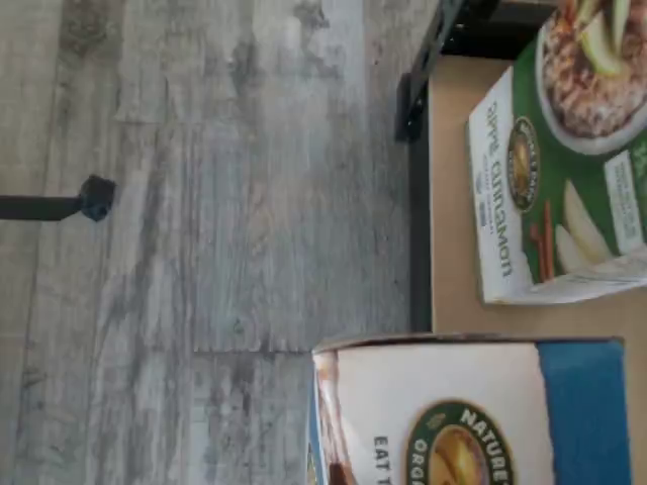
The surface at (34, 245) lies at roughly 45.4 centimetres from the camera.
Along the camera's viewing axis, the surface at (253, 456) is 43.1 centimetres out.
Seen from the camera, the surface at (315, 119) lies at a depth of 49.3 centimetres.
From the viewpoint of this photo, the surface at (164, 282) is 45.3 centimetres away.
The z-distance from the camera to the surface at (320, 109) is 49.5 centimetres.
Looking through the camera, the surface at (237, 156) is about 48.0 centimetres away.
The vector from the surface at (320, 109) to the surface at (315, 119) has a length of 1.0 centimetres.
